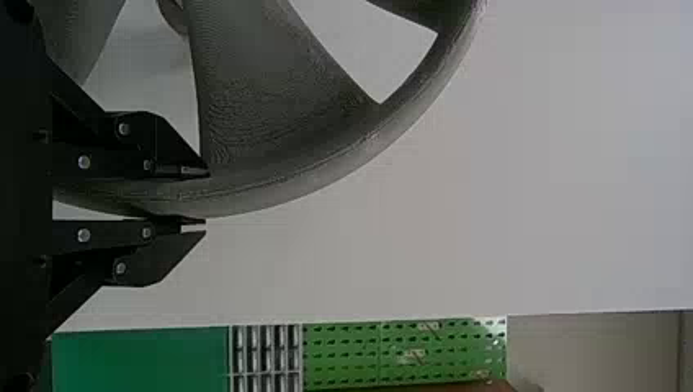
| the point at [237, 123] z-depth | 152 millimeters. |
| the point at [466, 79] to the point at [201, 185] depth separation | 236 millimeters. |
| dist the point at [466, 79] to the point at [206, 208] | 323 millimeters. |
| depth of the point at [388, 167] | 366 millimeters. |
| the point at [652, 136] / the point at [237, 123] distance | 461 millimeters. |
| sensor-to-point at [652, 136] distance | 393 millimeters. |
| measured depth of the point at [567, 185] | 387 millimeters. |
